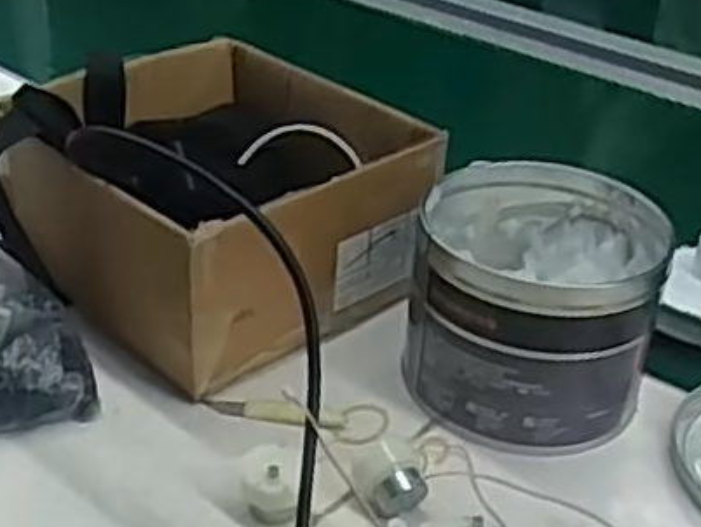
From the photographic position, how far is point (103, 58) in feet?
2.115

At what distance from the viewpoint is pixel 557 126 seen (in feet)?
4.541

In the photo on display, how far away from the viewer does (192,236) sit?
496mm

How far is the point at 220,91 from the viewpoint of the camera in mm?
697

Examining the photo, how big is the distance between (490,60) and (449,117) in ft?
0.420

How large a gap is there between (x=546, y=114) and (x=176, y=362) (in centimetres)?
94.7

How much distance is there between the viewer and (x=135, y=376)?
55.8 centimetres

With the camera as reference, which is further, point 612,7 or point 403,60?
point 403,60

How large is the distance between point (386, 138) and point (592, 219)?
12.8 centimetres

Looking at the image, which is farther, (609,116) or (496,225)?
(609,116)

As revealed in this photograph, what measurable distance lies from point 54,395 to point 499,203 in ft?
0.861

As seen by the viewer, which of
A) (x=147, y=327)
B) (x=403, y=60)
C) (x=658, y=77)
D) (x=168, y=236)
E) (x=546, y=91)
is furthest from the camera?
(x=403, y=60)

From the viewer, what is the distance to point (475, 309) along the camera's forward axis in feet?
1.688

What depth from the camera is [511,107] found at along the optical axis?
4.701ft

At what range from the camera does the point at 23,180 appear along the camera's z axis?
0.602m

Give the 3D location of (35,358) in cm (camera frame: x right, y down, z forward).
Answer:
(-16.0, 4.8, 52.9)

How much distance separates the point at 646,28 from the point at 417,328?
85.5 centimetres

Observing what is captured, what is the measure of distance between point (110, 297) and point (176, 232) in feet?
0.338

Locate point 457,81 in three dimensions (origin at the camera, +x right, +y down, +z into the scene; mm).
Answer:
(153, -261, 1501)

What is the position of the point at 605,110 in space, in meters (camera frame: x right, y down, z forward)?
(0.318, -0.190, 1.314)

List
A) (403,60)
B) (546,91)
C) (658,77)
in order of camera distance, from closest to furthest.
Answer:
(658,77)
(546,91)
(403,60)

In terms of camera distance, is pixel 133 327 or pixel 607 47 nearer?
pixel 133 327

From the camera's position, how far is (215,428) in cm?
52.8
